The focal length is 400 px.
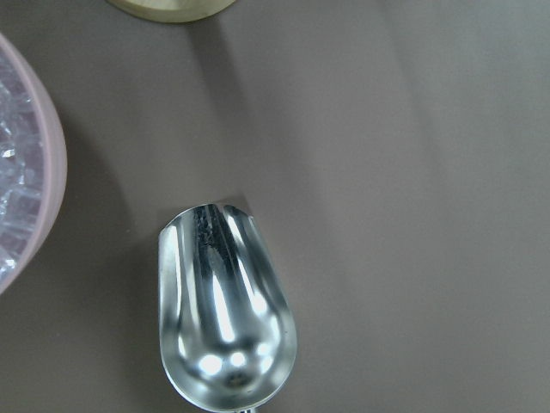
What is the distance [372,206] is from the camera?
0.322m

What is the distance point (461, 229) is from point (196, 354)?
235 millimetres

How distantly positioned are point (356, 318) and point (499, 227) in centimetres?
14.4

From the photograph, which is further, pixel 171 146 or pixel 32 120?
pixel 171 146

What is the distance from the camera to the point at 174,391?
325 millimetres

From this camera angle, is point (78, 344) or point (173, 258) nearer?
point (173, 258)

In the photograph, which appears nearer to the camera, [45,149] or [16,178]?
[45,149]

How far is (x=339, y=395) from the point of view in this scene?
0.340m

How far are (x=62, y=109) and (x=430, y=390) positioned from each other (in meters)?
0.378

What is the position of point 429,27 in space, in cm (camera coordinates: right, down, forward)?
(11.9, -13.8, 30.9)

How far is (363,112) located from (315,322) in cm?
17.5

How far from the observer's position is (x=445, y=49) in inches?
12.29

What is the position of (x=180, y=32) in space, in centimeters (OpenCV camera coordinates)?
(-7.0, -12.7, 29.1)

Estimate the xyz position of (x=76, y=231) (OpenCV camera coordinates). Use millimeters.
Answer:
(-151, 20, 301)

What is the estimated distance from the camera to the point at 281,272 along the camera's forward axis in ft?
1.055

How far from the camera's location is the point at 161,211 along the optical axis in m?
0.305

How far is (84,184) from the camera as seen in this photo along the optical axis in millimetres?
297

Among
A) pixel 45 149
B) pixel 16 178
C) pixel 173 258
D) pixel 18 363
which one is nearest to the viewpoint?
pixel 45 149

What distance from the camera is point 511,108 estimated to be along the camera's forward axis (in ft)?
1.062

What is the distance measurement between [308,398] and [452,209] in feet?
0.656

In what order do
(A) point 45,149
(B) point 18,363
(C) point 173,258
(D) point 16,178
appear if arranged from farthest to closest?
(B) point 18,363
(C) point 173,258
(D) point 16,178
(A) point 45,149

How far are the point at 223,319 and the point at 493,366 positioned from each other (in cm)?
24.7

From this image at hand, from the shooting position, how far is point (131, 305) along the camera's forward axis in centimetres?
31.2
